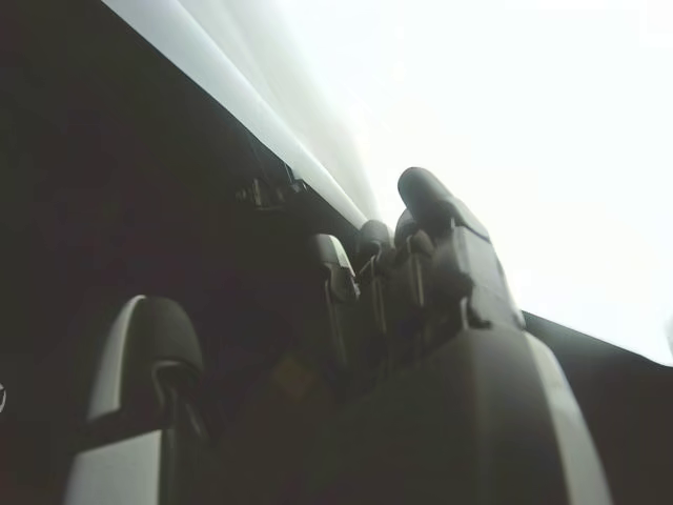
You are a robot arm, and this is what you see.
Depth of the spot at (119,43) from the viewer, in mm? Roughly 406mm.
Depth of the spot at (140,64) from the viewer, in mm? Roughly 423mm.
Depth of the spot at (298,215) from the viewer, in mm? Roughly 591mm.
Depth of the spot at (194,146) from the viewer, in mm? Roughly 482mm.
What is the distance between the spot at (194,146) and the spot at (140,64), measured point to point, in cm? Roughly 10.9cm.
